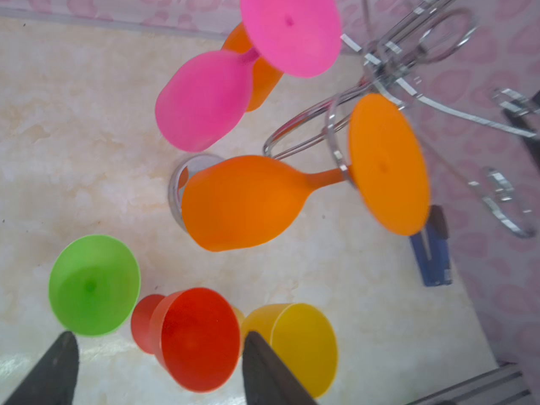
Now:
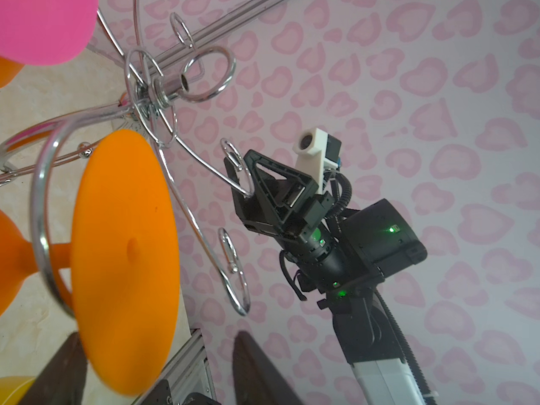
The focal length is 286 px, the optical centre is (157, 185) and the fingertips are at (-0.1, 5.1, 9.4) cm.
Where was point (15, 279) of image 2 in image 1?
[304, 193]
